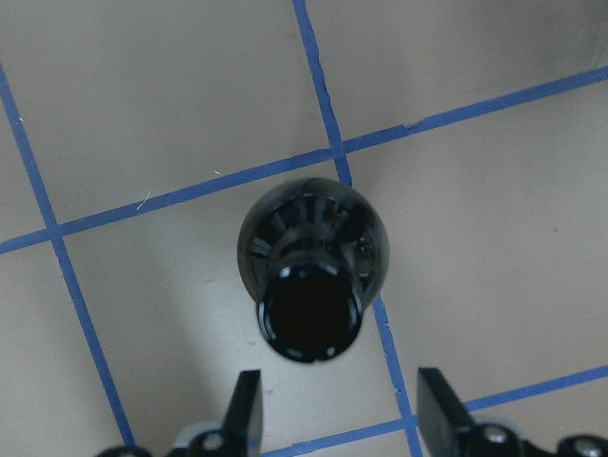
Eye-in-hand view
What distance is there between the surface at (475, 373) and the surface at (237, 88) in m?

0.305 m

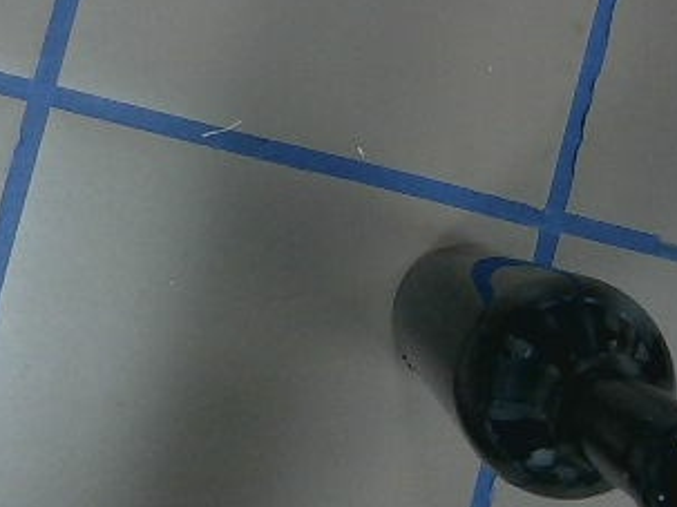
What distance is there between the surface at (237, 365) and the surface at (628, 130) in m?

0.215 m

